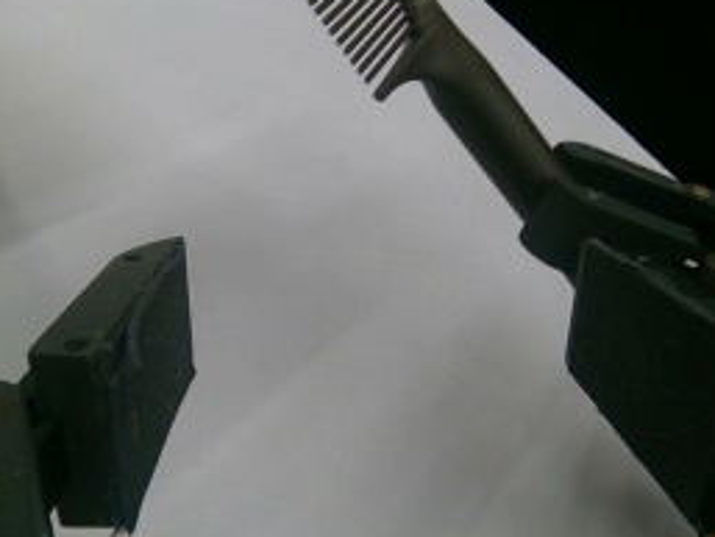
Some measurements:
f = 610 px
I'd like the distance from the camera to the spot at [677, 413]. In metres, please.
0.082 m

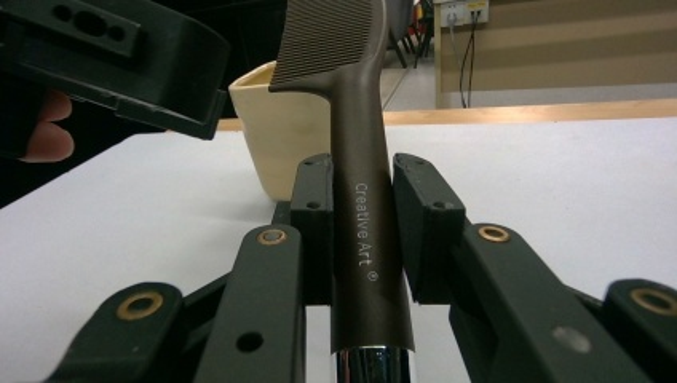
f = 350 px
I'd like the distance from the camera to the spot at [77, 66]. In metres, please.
0.077 m

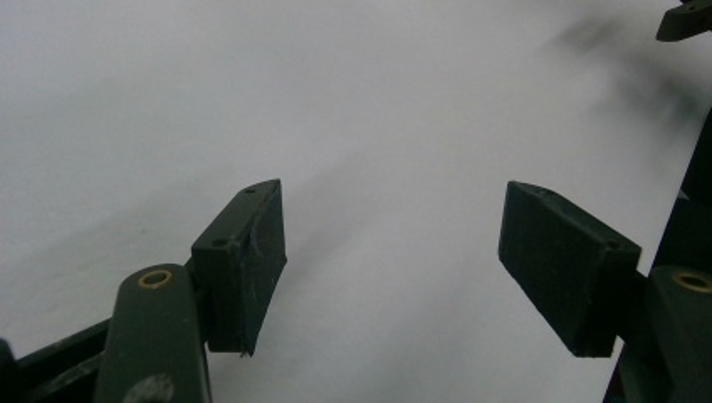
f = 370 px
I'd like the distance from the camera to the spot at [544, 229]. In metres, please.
0.086 m

